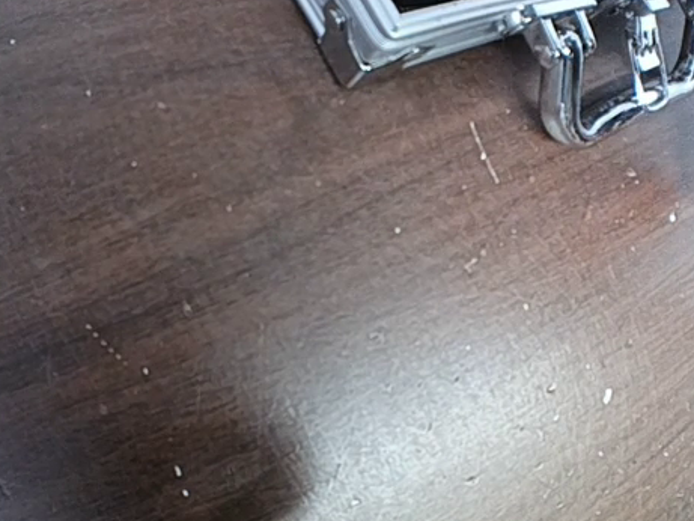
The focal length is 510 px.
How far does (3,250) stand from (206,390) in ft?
0.188

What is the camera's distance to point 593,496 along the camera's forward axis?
0.479ft

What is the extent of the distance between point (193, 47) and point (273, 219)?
0.155ft

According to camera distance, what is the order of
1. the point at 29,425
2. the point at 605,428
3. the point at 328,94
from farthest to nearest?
the point at 605,428, the point at 328,94, the point at 29,425

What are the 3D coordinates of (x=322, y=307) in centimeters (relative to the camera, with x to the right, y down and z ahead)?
(-0.6, 1.1, 11.9)

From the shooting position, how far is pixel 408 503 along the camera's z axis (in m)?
0.123

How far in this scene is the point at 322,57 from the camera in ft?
0.405

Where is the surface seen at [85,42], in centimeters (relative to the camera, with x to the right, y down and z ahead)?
(-6.2, -5.4, 10.4)

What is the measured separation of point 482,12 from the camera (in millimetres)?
101

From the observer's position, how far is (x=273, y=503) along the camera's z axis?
11.2 centimetres

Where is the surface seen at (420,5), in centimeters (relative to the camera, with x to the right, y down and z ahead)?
(1.6, -5.3, 9.7)

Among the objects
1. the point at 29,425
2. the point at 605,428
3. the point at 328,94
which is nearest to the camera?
the point at 29,425

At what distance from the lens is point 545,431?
0.139 m

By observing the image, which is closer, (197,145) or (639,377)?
(197,145)

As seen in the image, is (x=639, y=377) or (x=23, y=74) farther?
(x=639, y=377)

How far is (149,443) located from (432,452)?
2.84 inches

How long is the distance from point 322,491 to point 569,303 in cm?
9.0

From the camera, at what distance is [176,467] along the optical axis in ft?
0.345

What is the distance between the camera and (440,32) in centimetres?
10.3

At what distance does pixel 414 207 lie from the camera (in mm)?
129

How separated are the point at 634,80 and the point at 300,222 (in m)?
0.119

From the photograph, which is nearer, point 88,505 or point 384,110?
point 88,505

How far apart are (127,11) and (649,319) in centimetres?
18.6
